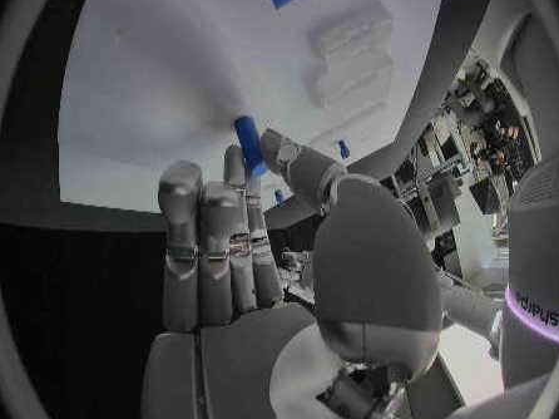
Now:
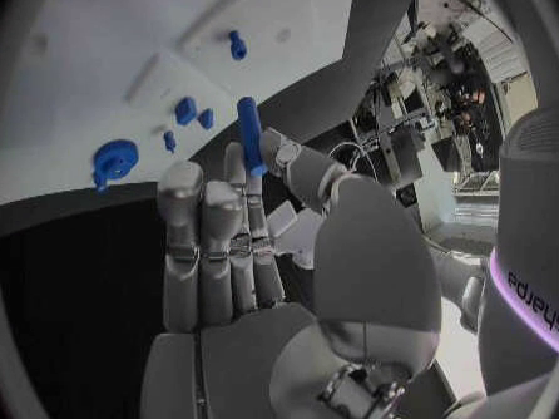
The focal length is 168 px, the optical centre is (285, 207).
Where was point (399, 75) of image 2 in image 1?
[434, 124]
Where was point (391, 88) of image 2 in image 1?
[427, 137]
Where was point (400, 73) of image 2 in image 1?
[435, 122]
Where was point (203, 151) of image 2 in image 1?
[284, 201]
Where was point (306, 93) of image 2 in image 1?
[365, 162]
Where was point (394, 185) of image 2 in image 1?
[433, 233]
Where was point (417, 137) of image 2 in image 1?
[455, 183]
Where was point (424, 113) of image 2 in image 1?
[459, 160]
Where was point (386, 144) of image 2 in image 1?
[424, 193]
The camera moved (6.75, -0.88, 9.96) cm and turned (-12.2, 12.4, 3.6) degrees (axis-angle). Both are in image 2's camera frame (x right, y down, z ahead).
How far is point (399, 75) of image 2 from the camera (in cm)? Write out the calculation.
Same point in image 1: (434, 124)
Lens distortion: too large to triangulate
Depth ≈ 102.1 cm
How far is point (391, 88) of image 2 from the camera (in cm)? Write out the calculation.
Same point in image 1: (427, 137)
Lens distortion: too large to triangulate
Depth ≈ 106.7 cm
